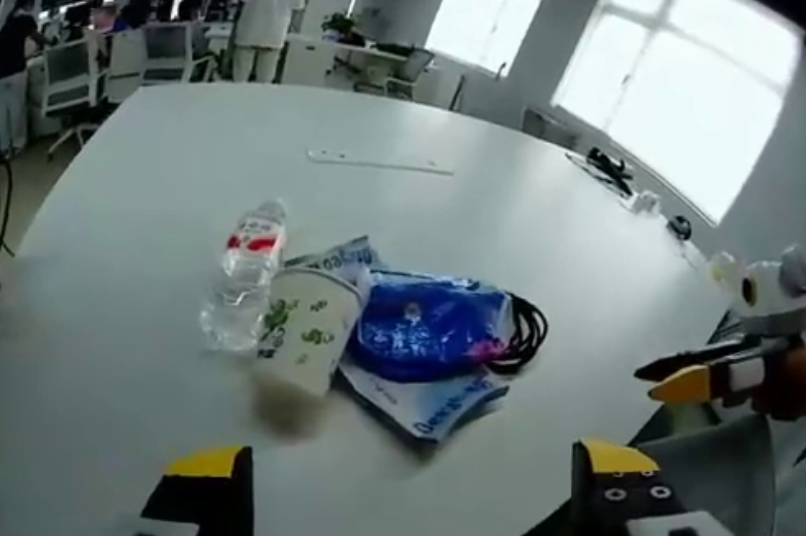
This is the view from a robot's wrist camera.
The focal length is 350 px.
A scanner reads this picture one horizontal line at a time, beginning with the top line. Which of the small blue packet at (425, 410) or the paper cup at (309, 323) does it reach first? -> The paper cup
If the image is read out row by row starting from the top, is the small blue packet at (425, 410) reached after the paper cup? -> Yes
